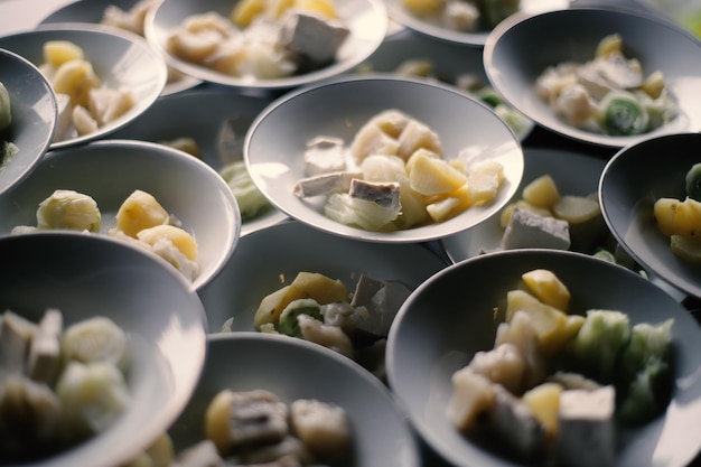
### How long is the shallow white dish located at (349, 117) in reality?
20.1 cm

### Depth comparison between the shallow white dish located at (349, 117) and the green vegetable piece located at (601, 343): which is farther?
The shallow white dish

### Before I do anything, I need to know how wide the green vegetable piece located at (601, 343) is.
4.0 cm

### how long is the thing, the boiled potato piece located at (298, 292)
5.8 cm

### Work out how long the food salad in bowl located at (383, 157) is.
19.7 cm

